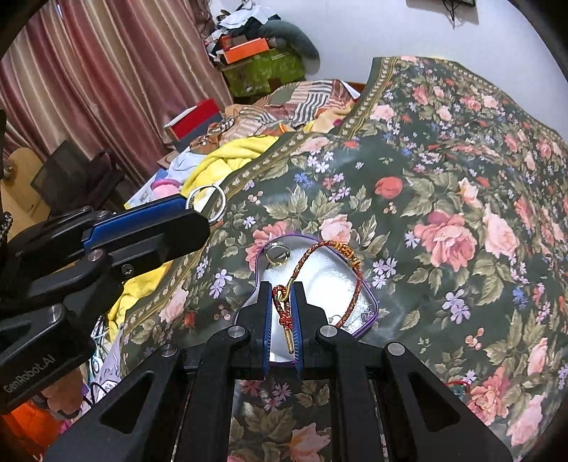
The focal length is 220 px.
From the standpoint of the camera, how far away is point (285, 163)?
10.44 inches

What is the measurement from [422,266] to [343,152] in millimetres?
162

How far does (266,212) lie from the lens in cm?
23.6

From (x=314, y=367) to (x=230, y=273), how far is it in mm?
153

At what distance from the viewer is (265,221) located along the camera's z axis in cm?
22.6

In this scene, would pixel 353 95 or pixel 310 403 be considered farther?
pixel 353 95

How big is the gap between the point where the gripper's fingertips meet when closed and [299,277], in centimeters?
4.3

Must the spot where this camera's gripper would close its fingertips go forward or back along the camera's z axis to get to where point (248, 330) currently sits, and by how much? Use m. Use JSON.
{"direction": "back", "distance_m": 0.049}

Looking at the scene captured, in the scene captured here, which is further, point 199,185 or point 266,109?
point 266,109

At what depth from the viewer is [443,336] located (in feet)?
0.395

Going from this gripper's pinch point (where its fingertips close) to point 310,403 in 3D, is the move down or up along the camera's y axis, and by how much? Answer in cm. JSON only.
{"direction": "down", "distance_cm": 8.8}

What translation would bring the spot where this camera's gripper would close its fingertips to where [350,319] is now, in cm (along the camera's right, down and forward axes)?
(4.9, 2.0, 0.5)

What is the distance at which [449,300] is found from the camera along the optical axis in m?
0.125

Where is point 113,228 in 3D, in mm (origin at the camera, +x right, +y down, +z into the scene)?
(-72, -3, 77)

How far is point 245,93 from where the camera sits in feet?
4.522

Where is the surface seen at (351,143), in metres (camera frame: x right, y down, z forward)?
(0.094, -0.114, 0.247)

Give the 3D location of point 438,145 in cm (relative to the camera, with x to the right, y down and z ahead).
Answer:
(31.3, -17.3, 31.3)

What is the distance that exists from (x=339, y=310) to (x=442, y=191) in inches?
6.02

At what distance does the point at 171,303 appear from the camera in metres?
0.243

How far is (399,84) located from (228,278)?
21.45 inches

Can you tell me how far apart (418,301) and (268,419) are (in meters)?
0.147

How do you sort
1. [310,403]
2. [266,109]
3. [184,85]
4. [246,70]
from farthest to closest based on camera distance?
[184,85], [246,70], [266,109], [310,403]

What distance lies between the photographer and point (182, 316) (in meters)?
0.207

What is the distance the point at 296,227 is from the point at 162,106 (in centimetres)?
166.6

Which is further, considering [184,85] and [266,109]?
[184,85]

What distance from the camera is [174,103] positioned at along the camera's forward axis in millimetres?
1322

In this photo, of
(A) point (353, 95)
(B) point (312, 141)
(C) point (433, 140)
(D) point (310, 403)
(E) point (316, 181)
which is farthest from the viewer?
(A) point (353, 95)
